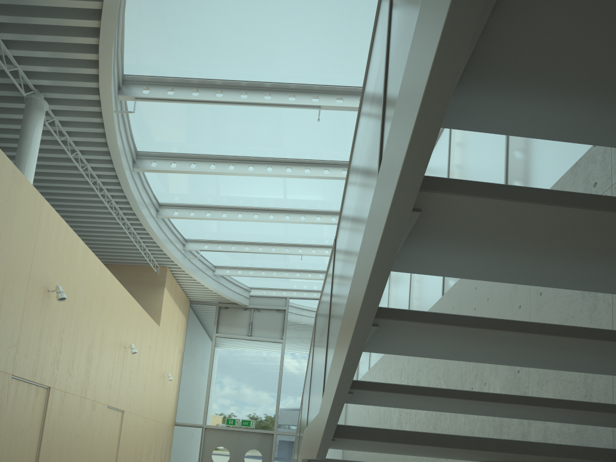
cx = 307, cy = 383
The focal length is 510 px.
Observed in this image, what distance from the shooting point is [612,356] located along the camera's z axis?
1.81 m

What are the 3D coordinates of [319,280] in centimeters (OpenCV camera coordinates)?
(32, -283, 1399)

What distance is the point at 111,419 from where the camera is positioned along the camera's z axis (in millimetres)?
8944

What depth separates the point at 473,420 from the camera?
472cm

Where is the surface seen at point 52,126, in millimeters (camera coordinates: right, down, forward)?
(-3248, -3265, 6484)

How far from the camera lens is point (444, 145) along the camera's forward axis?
6.73 meters

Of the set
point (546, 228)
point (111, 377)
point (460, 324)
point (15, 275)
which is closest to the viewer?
point (546, 228)

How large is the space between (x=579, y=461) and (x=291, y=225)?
28.8 ft

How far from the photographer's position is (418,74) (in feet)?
3.08

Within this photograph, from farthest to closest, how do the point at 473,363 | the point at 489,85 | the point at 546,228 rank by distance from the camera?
1. the point at 473,363
2. the point at 546,228
3. the point at 489,85

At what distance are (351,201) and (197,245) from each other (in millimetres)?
9827

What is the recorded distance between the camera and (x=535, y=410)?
86.9 inches

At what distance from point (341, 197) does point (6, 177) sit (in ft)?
18.7

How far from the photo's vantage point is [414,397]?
2.14m

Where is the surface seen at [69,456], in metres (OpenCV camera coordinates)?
(-3.37, 1.03, 7.22)

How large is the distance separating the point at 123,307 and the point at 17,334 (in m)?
3.46

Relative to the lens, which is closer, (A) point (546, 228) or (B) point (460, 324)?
(A) point (546, 228)

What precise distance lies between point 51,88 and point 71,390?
3706 mm

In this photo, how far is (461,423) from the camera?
5.03m

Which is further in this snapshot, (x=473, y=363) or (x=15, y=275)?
(x=15, y=275)

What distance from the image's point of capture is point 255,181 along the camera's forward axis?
8748 mm

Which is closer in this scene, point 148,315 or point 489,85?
point 489,85

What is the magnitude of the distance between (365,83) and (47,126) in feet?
18.5
